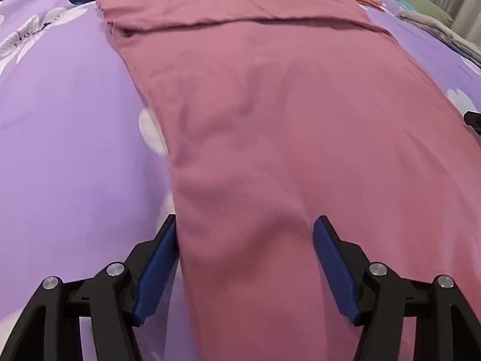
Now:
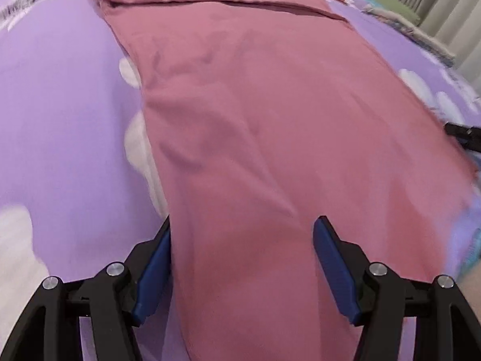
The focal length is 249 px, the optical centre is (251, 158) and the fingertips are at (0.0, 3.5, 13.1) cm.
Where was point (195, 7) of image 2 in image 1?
[225, 30]
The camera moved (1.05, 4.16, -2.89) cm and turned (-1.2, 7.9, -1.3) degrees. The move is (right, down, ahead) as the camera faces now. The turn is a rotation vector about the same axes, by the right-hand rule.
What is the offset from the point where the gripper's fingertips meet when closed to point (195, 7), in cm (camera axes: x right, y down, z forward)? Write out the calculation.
In image 1: (225, 30)
Lens distortion: too large to triangulate
Estimated depth: about 24.9 cm
Right of the camera: about -6.6 cm
Down from the camera: about -17.8 cm
Offset = (right, down, depth) - fingertips = (-6.6, -17.8, 24.9) - (0.0, 3.5, 13.1) = (-6.6, -21.3, 11.8) cm
Would the fingertips close on that exact spot? no
